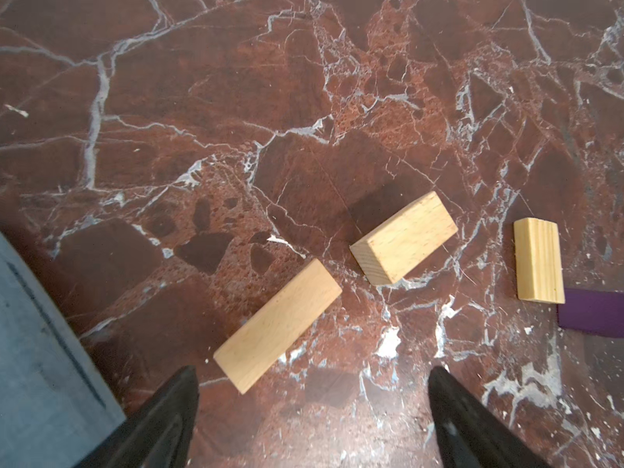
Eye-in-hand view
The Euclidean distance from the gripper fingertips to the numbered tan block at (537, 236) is 213 mm.
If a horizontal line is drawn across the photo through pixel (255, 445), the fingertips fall above it.
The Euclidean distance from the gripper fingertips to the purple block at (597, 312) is 242 mm.
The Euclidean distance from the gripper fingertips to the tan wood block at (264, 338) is 58 mm.
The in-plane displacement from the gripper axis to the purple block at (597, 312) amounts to 218 mm to the right and 54 mm down.
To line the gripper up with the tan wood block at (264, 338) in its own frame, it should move 27 mm to the left and 26 mm down.
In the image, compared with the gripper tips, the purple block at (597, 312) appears higher.
